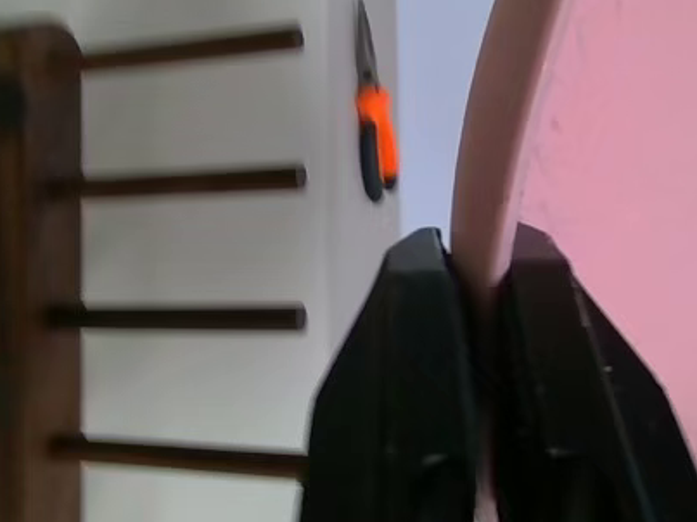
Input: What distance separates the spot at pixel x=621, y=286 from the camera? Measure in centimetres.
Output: 13.7 cm
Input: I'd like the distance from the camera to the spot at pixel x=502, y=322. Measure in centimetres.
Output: 7.5 cm
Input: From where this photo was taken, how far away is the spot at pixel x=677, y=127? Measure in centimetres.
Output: 13.9 cm
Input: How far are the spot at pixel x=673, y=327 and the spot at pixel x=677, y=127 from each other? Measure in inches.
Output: 1.9 in
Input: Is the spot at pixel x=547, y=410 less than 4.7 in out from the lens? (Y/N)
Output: Y
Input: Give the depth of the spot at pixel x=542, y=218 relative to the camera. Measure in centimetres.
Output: 11.5 cm
